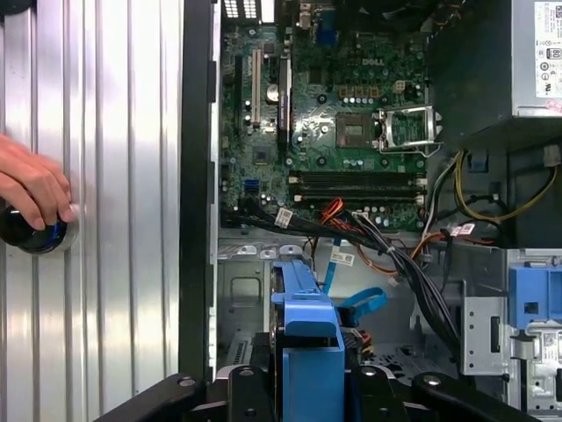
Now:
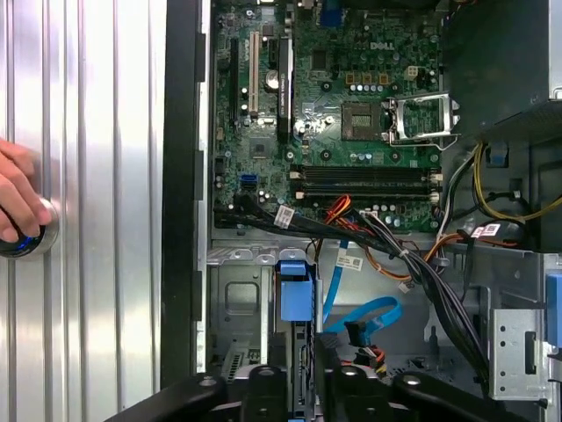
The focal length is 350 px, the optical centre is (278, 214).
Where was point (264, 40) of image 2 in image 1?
[266, 57]
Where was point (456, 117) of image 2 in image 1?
[439, 127]
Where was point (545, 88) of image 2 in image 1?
[509, 106]
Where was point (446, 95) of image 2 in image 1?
[430, 107]
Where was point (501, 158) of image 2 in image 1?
[482, 164]
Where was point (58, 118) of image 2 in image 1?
[77, 127]
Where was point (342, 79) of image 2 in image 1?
[336, 92]
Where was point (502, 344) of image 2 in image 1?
[471, 327]
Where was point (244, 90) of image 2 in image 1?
[247, 102]
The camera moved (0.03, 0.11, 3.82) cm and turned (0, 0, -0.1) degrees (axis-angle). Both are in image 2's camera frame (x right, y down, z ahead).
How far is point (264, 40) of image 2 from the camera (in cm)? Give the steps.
Match in image 1: (266, 57)
Lens distortion: small
Without the rotation = (266, 57) rotated by (0, 0, 0.1) degrees = (266, 57)
Parallax in y = 57 - 40 = 17 px
Pixels from centre = 57 - 214 = -157 px
Depth = (focal length * move down - pixels from centre * move ahead) / parallax = (350 * 0.11 - (-157) * 3.82) / 17 = (38.5 - (-599.74)) / 17 = 638.24 / 17 = 37.5 cm
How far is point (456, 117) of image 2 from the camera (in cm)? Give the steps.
Match in image 1: (439, 127)
Lens distortion: small
Without the rotation = (439, 127) rotated by (0, 0, 0.1) degrees = (439, 127)
Parallax in x = 439 - 456 = -17 px
Pixels from centre = 439 - 278 = 161 px
Depth = (focal length * move right - pixels from centre * move ahead) / parallax = (350 * 0.03 - 161 * 3.82) / (-17) = (10.5 - 615.02) / (-17) = -604.52 / (-17) = 35.6 cm
